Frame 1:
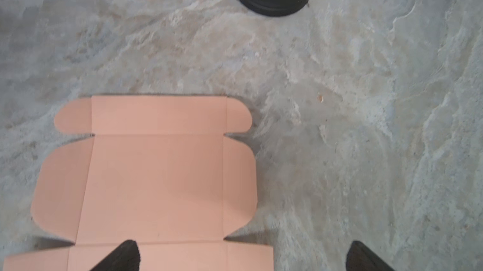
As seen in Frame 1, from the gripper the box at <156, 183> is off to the left.
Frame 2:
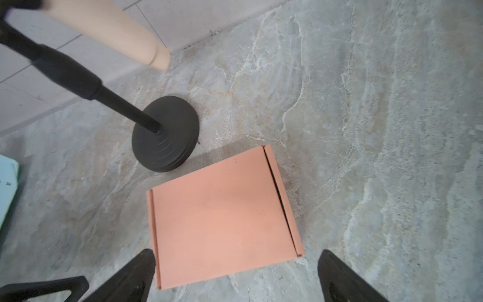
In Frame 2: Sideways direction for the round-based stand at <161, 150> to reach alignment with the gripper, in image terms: right.
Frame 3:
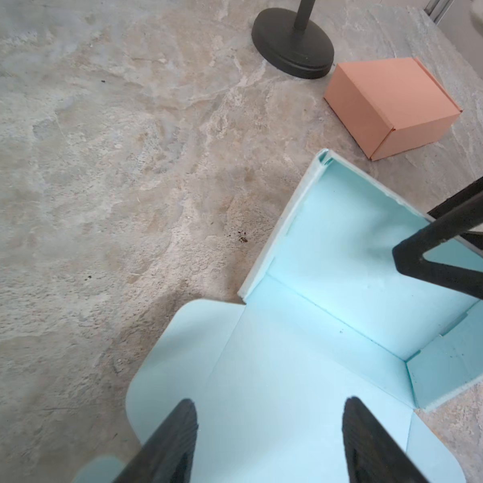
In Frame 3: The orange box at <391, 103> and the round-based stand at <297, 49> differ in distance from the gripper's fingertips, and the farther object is the round-based stand.
